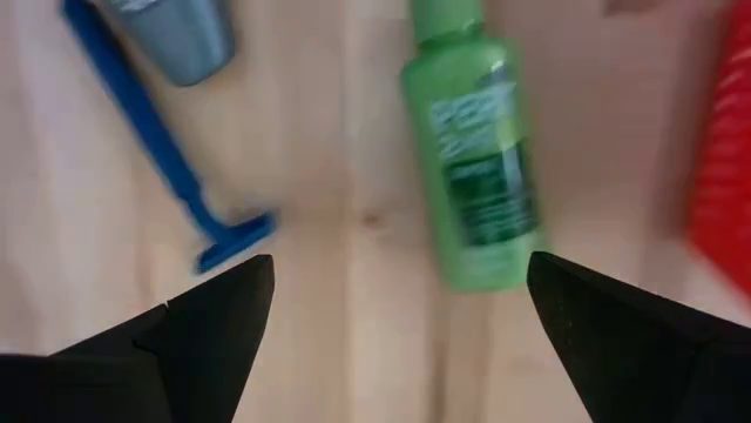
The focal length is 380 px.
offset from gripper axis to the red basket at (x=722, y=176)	Right by 0.101 meters; up by 0.023 meters
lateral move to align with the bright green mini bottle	Right by 0.019 meters
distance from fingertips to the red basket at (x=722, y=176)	0.106 meters
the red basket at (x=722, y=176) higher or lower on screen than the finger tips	Higher
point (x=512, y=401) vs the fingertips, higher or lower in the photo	Lower
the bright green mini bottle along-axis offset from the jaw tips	0.019 meters
